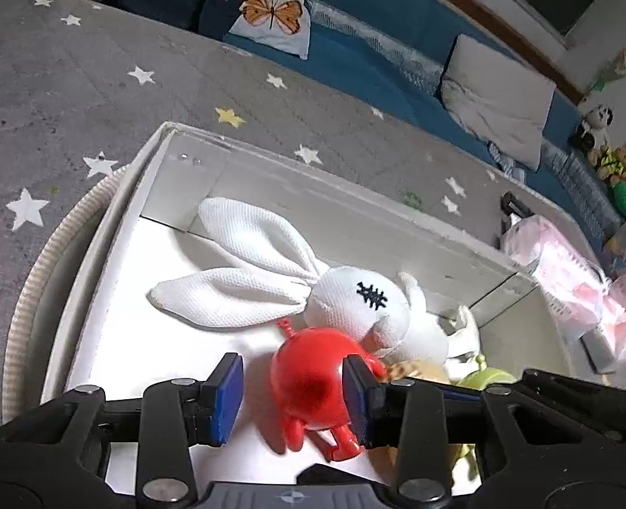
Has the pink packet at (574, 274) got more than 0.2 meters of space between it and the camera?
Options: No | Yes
Yes
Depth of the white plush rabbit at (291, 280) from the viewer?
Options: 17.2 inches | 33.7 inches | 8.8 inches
8.8 inches
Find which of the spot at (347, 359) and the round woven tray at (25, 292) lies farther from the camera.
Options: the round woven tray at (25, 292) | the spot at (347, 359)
the round woven tray at (25, 292)
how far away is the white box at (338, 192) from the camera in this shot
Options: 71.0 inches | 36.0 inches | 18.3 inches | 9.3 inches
9.3 inches
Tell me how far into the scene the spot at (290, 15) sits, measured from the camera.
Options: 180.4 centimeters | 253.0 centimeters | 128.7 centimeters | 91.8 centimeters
128.7 centimeters
